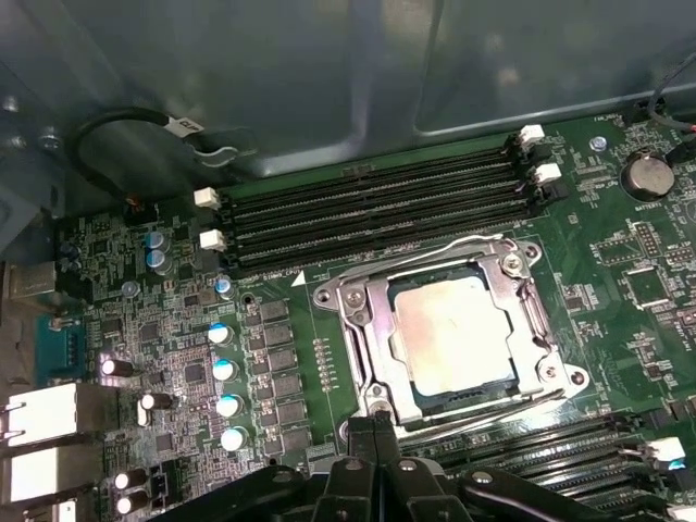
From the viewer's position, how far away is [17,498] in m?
0.137

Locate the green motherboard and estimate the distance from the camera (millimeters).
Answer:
(631, 283), 187 millimeters

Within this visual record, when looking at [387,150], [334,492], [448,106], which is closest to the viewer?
[334,492]

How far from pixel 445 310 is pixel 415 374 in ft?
0.094

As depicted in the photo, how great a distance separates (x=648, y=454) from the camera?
153mm

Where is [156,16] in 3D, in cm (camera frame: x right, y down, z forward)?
(-5.4, -7.1, 12.2)

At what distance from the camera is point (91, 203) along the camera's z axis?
192 millimetres

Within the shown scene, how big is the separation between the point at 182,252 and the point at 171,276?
0.038ft

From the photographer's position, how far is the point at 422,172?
20.1cm

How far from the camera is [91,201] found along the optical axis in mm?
190

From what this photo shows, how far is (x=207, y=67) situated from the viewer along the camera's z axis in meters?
0.143

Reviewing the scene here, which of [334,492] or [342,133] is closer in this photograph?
[334,492]

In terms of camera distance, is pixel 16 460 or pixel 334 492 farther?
pixel 16 460

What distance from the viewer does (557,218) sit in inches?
7.77

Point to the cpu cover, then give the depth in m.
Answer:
[359, 327], 0.177 m

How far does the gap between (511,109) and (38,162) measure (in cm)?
19.5

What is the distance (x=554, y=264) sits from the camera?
190 mm

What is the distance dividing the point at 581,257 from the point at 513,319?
47mm

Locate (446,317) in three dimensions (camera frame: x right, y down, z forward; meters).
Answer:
(0.041, 0.021, 0.175)
